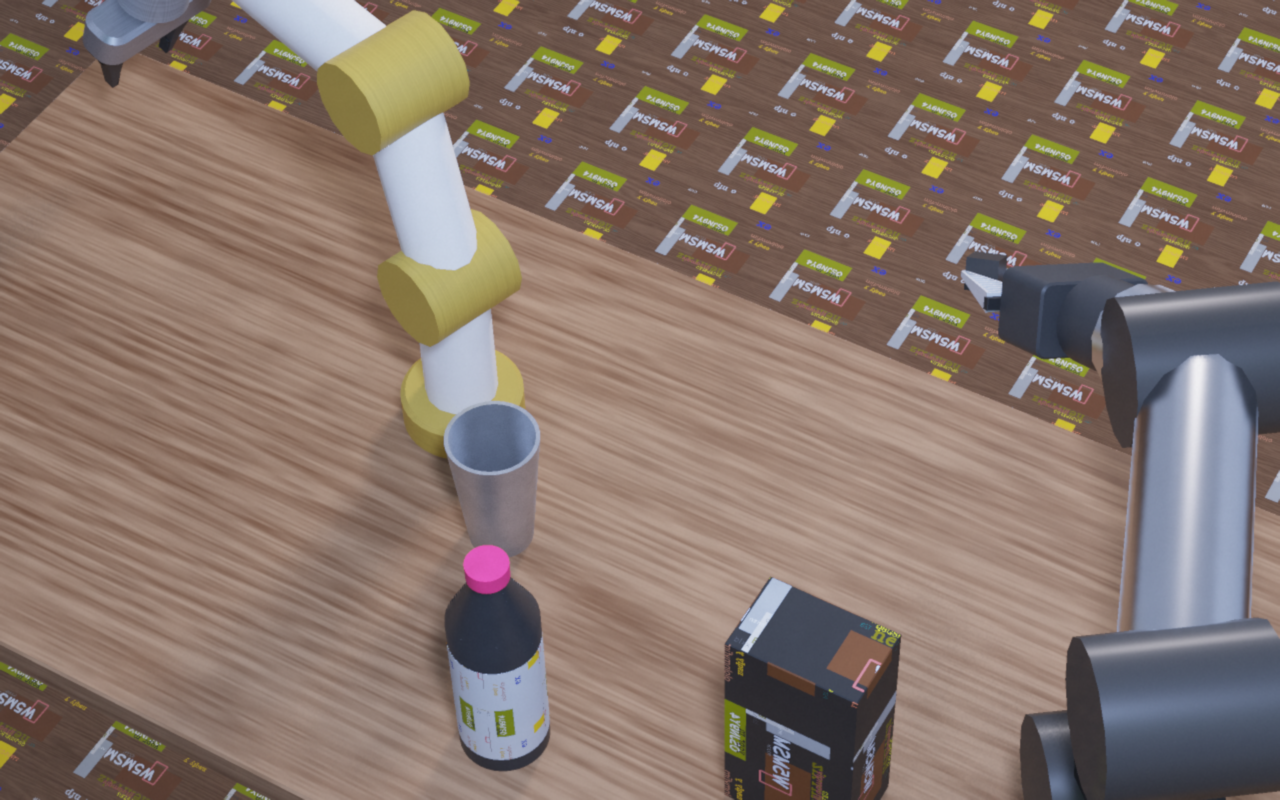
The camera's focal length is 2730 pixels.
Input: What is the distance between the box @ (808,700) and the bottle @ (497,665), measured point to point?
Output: roughly 0.21 meters
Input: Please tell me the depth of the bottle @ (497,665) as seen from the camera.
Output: roughly 1.82 meters
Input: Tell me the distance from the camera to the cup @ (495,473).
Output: roughly 1.95 meters
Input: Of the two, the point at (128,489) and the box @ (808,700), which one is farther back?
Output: the point at (128,489)
